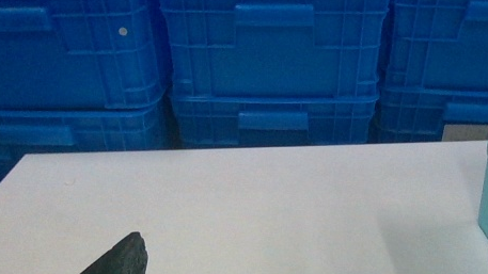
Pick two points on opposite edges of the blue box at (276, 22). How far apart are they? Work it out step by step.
True size ≈ 28.7 cm
Edge pixels: (168, 22), (381, 22)
Size in the image = 381 - 168 = 213 px
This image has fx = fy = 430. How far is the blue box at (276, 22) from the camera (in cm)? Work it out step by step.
Distance = focal length × true size / size in the image = 430 × 28.7 / 213 = 57.9 cm
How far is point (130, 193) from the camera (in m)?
0.52
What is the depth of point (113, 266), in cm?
8.6
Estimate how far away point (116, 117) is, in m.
0.59
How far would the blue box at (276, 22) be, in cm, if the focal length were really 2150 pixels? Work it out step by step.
Distance = focal length × true size / size in the image = 2150 × 28.7 / 213 = 289.7 cm
